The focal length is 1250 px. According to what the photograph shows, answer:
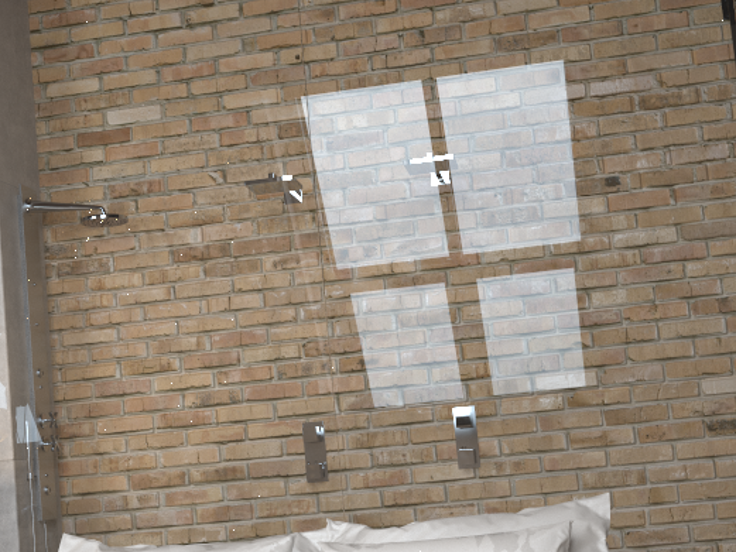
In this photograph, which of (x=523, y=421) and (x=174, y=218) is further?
(x=174, y=218)

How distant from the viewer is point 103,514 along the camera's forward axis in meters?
4.15

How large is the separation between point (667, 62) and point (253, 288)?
5.02 feet

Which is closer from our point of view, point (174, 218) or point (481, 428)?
point (481, 428)

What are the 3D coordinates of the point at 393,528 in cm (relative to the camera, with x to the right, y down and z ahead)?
(8, 75, 369)

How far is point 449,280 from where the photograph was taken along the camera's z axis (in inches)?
160

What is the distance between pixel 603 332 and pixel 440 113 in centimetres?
90

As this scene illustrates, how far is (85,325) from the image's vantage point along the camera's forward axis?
167 inches

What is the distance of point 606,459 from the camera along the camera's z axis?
391 cm

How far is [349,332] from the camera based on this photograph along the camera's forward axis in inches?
161

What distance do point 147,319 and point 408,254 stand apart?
35.8 inches

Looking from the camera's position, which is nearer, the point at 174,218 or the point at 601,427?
the point at 601,427

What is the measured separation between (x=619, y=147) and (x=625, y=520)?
1.18 m

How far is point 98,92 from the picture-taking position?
4353 mm

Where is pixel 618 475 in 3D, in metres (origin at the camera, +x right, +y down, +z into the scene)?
(0.78, 0.62, 3.90)

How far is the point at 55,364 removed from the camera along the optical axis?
4.25m

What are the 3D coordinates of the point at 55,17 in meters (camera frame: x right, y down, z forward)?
(-1.09, -0.90, 4.42)

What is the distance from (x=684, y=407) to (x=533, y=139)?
0.98m

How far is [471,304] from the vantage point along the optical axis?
404 cm

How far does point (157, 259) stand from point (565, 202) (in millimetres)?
1374

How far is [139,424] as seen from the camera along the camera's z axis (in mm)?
4174
